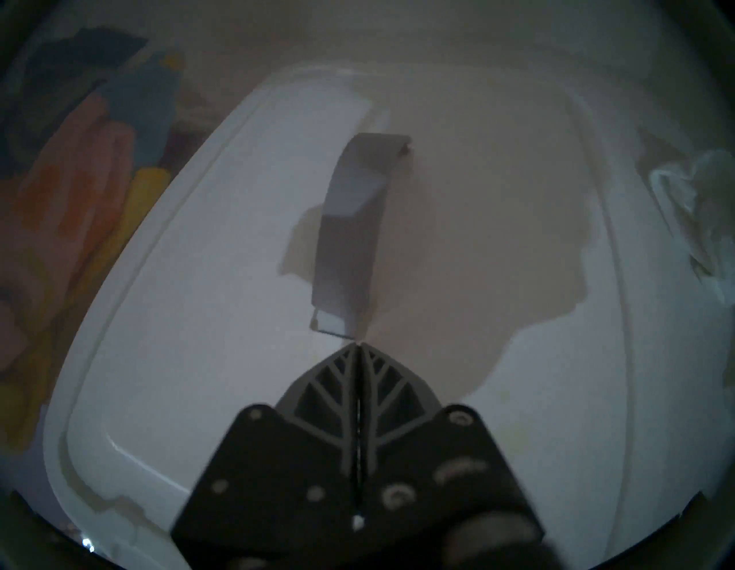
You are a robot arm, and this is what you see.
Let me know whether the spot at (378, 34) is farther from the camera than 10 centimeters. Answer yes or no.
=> yes
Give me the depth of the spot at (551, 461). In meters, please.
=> ~0.092 meters
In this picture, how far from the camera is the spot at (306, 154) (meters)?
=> ~0.194 meters
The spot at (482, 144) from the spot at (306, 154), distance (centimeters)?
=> ~12.3 centimeters
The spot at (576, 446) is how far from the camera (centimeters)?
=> ~9.3 centimeters
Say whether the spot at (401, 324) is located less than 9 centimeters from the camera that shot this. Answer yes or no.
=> no
